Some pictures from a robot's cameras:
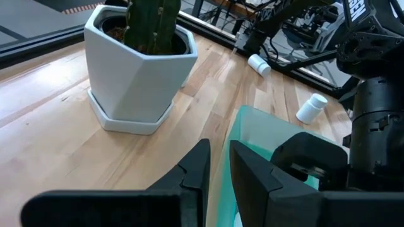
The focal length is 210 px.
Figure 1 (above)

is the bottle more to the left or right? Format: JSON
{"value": "right"}
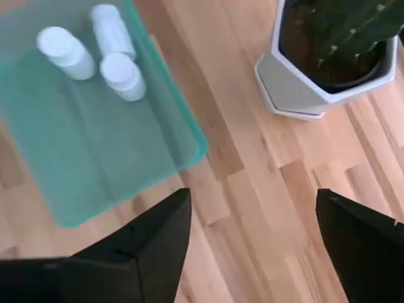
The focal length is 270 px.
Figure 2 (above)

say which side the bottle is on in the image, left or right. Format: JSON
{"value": "left"}
